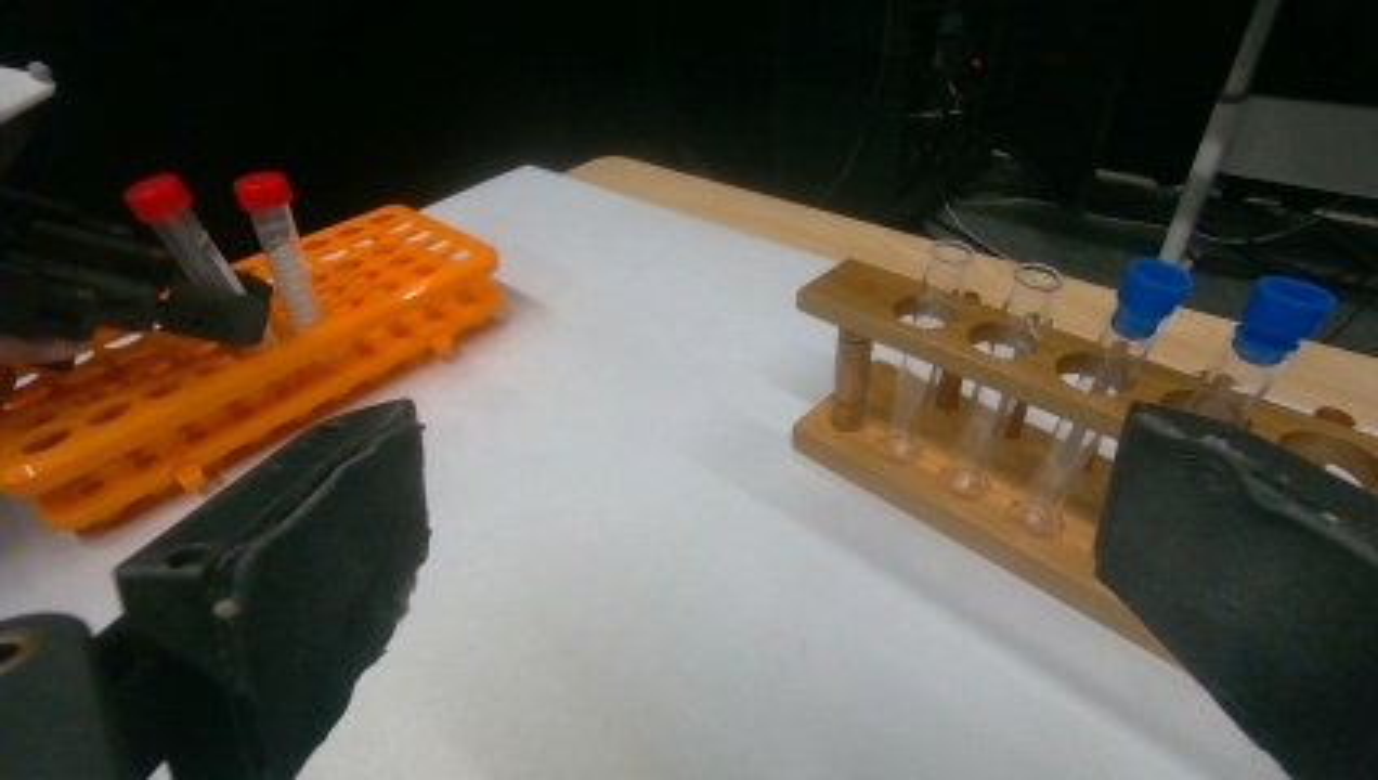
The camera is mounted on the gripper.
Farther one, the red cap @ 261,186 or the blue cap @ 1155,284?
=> The red cap
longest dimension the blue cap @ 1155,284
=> 0.022 m
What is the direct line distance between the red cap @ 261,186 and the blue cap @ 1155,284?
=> 0.340 m
